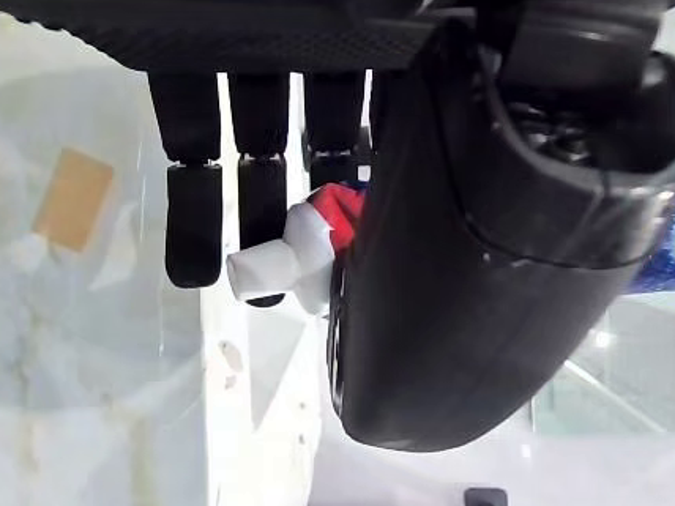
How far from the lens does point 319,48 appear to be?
0.067 m

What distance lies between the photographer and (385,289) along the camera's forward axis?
6.9 centimetres

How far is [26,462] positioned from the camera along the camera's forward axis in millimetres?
206

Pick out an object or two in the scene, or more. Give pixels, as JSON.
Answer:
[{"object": "white cap", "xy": [279, 273]}]

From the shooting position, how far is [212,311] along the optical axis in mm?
206

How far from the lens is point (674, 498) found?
0.676 m

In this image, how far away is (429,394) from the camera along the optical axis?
75 mm

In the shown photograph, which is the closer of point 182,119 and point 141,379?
point 182,119

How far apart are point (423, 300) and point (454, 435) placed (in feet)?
0.113

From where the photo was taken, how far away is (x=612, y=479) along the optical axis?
0.683 m

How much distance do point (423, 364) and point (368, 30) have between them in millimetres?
47

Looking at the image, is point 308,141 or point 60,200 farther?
point 60,200

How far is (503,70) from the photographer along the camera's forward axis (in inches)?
2.01

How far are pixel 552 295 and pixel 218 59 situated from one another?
2.28 inches

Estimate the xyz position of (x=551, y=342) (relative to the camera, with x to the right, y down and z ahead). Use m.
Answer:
(0.028, 0.012, 0.065)

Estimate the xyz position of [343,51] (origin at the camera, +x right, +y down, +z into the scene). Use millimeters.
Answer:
(1, -29, 68)

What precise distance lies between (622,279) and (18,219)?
0.712 feet

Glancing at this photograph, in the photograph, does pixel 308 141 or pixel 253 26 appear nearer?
pixel 253 26
